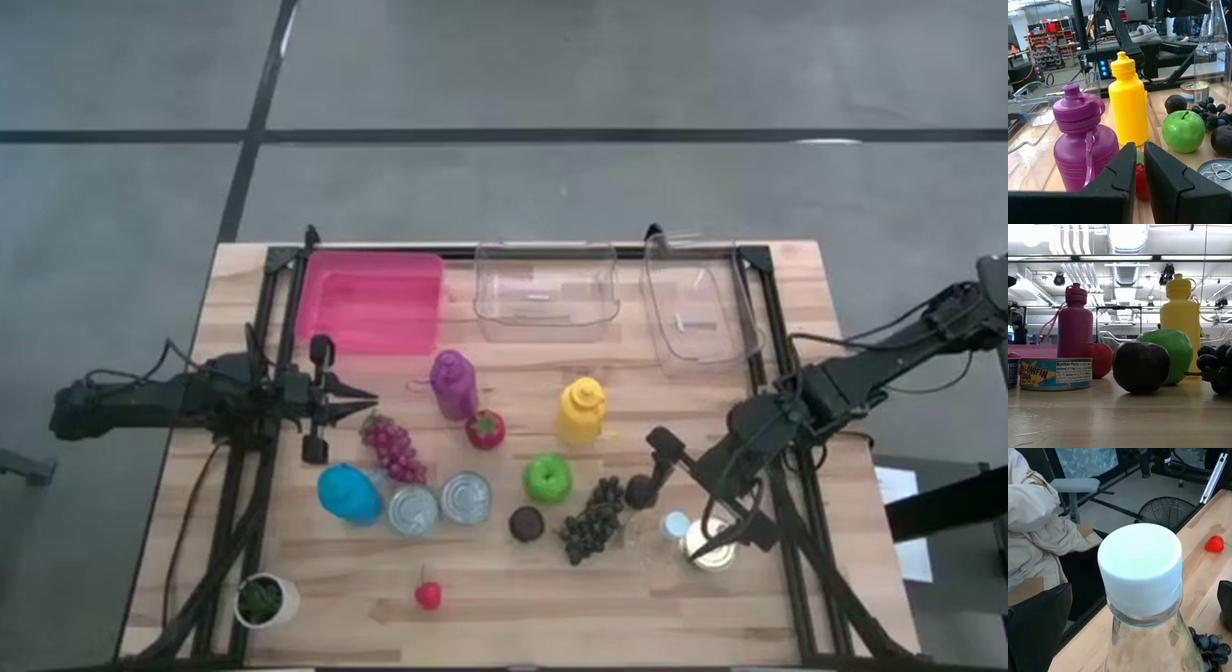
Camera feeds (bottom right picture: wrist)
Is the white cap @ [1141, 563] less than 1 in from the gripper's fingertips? nope
